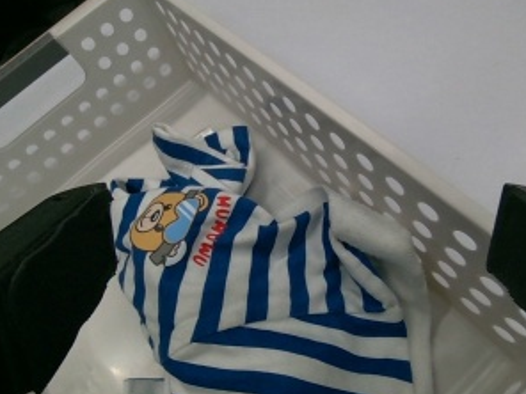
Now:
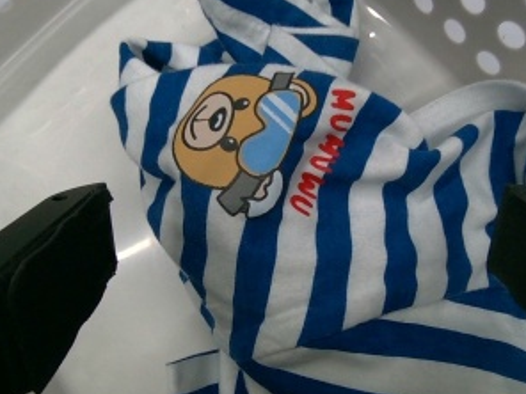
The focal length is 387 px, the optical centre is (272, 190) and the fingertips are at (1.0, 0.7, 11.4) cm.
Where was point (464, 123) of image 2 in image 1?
[302, 210]
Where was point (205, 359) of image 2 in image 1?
[153, 383]
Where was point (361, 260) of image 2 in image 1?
[231, 290]
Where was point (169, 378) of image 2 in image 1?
[125, 389]
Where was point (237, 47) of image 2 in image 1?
[178, 178]
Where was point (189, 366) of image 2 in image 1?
[140, 384]
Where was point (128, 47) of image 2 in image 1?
[116, 182]
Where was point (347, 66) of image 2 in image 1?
[237, 184]
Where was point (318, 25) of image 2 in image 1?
[222, 163]
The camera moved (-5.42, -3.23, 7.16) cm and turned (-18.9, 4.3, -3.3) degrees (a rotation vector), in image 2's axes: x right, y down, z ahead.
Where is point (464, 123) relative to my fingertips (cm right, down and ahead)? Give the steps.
Match in image 1: (302, 210)
Lens distortion: small
With the camera's turn undone = (302, 210) rotated by (18.9, -4.3, 3.3) degrees = (276, 81)
Parallax in x = 276 - 464 = -188 px
Pixels from centre = 276 - 272 = 4 px
Depth = (focal length * move right - pixels from centre * move ahead) / parallax = (387 * (-5.42) - 4 * 7.16) / (-188) = (-2097.54 - 28.64) / (-188) = -2126.18 / (-188) = 11.3 cm
Right of the camera = (x - centre x) * depth / focal length = (464 - 272) * 11.3 / 387 = 5.6 cm
Down from the camera = (y - centre y) * depth / focal length = (123 - 190) * 11.3 / 387 = -2.0 cm
From the fingertips = (right, down, depth) - fingertips = (5.6, -2.0, 11.3) - (1.0, 0.7, 11.4) = (4.6, -2.7, -0.1) cm
If I closed now, would that point be between the fingertips? no
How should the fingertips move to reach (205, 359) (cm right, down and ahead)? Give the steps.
Match in image 1: (153, 383)
Lens distortion: small
With the camera's turn undone = (153, 383) rotated by (18.9, -4.3, 3.3) degrees = (127, 237)
Parallax in y = 237 - 359 = -122 px
Pixels from centre = 237 - 190 = 47 px
Depth = (focal length * move down - pixels from centre * move ahead) / parallax = (387 * (-3.23) - 47 * 7.16) / (-122) = (-1250.01 - 336.52) / (-122) = -1586.53 / (-122) = 13.0 cm
Right of the camera = (x - centre x) * depth / focal length = (205 - 272) * 13.0 / 387 = -2.3 cm
Down from the camera = (y - centre y) * depth / focal length = (359 - 190) * 13.0 / 387 = 5.7 cm
From the fingertips = (right, down, depth) - fingertips = (-2.3, 5.7, 13.0) - (1.0, 0.7, 11.4) = (-3.3, 5.0, 1.6) cm
If I closed now, would that point be between the fingertips? no
